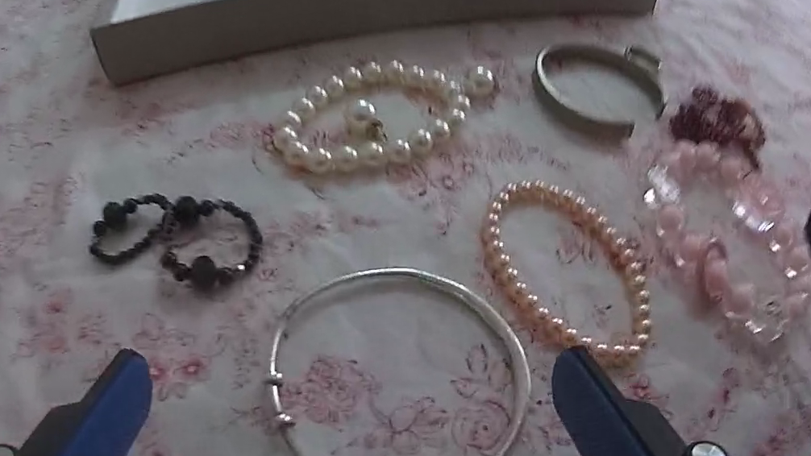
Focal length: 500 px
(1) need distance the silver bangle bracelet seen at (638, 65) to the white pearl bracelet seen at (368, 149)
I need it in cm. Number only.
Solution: 15.0
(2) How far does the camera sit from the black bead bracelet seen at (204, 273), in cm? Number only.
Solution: 15.1
